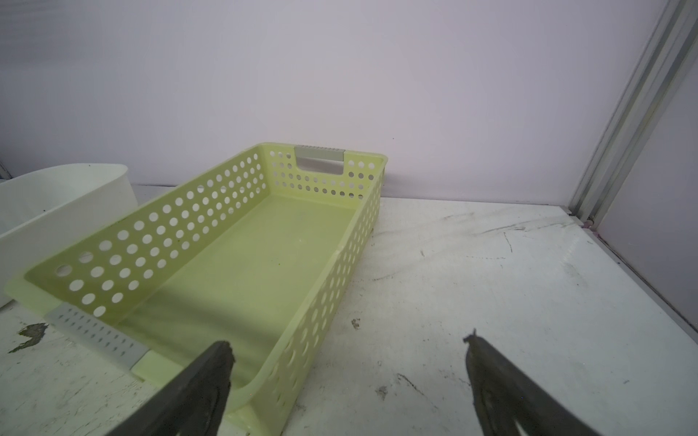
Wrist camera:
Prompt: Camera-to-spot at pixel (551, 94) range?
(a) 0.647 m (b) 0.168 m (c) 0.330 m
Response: c

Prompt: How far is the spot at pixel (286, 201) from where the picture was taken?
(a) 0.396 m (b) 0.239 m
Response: a

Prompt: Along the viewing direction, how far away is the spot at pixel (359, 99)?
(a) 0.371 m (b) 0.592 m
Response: a

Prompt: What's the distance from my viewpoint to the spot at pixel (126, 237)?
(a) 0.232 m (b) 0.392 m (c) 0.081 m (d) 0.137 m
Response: a

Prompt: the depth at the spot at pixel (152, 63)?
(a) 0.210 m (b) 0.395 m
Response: b

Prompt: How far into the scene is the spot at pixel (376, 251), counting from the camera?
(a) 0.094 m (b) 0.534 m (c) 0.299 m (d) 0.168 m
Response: c

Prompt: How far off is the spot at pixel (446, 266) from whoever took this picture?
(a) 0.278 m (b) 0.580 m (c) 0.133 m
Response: a

